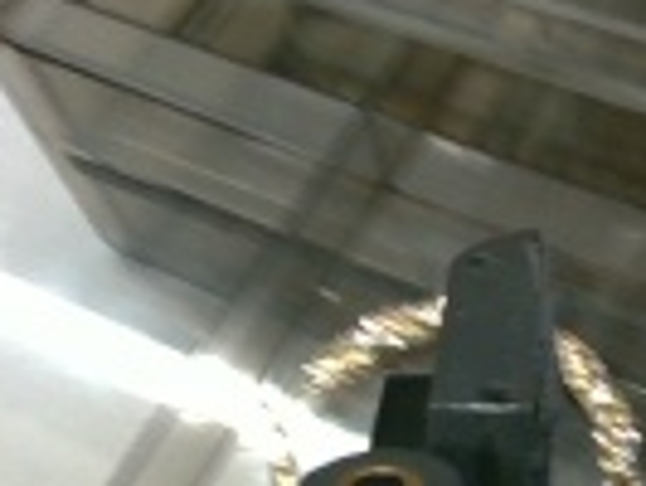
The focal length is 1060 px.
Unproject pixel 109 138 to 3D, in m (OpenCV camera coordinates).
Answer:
(-0.038, -0.019, 0.204)

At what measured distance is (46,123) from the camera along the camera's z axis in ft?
0.658

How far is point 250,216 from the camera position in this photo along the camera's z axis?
0.720ft

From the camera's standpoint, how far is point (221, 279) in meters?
0.233

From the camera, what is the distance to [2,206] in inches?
10.07

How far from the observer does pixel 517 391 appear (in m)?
0.075

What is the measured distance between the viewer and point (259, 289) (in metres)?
0.229

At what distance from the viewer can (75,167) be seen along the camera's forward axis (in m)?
0.214

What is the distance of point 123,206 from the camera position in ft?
0.740

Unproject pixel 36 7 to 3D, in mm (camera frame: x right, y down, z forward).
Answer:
(-44, -37, 177)

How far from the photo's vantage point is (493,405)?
75 millimetres

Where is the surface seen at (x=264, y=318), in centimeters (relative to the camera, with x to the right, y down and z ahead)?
(-1.1, 1.6, 22.6)
